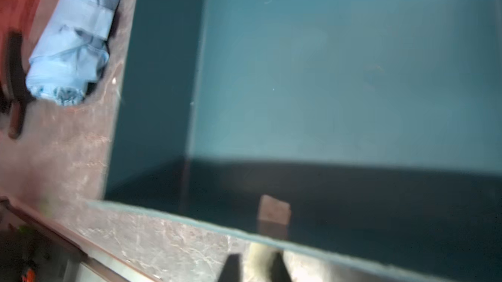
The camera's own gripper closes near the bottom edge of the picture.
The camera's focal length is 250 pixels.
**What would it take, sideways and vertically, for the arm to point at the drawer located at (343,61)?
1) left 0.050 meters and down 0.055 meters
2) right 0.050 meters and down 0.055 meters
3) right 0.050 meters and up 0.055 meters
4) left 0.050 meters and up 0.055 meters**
3

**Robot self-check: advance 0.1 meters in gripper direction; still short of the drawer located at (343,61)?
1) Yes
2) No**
2

